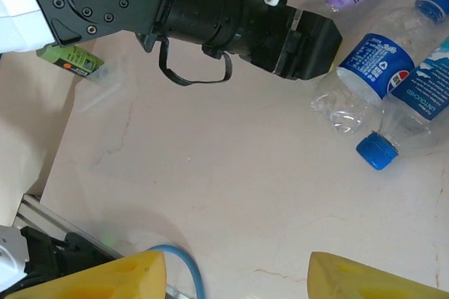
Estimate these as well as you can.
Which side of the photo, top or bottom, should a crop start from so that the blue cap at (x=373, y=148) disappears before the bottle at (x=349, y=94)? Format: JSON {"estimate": "bottom"}
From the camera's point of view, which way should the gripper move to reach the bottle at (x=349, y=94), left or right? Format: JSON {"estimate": "right"}
